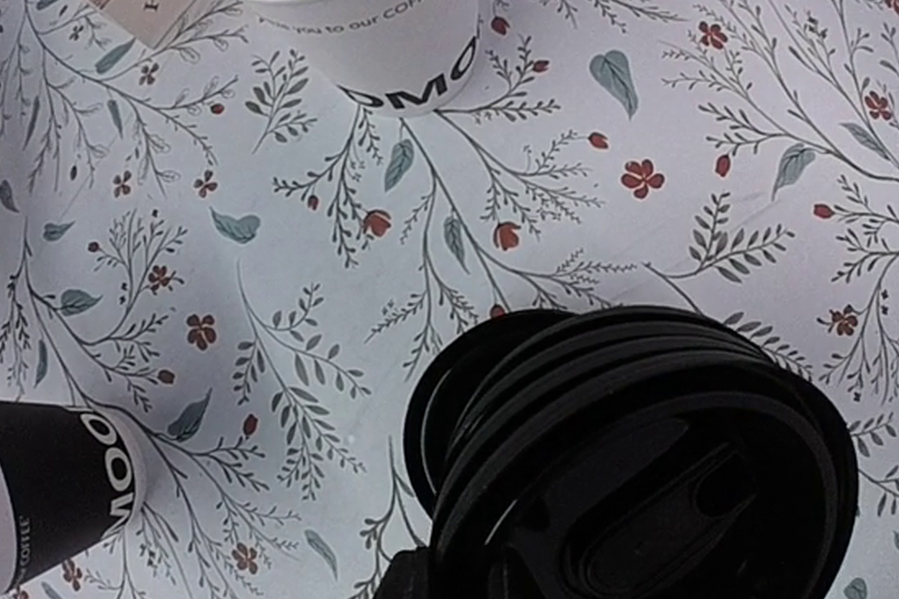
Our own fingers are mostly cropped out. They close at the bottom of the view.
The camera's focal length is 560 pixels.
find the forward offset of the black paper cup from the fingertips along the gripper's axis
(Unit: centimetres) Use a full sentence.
The along-axis distance from the fingertips to the black paper cup works out to 4.4 cm.
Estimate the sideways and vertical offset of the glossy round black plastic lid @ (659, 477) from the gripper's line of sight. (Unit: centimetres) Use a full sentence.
Along its own axes, the gripper should go toward the glossy round black plastic lid @ (659, 477) by 4.2 cm right and 0.8 cm up.
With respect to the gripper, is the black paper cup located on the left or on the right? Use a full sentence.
Relative to my fingers, the black paper cup is on my left.
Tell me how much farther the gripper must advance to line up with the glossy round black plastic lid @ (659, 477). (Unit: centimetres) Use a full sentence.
Looking down the gripper's axis, the fingertips are behind the glossy round black plastic lid @ (659, 477) by 1.5 cm.
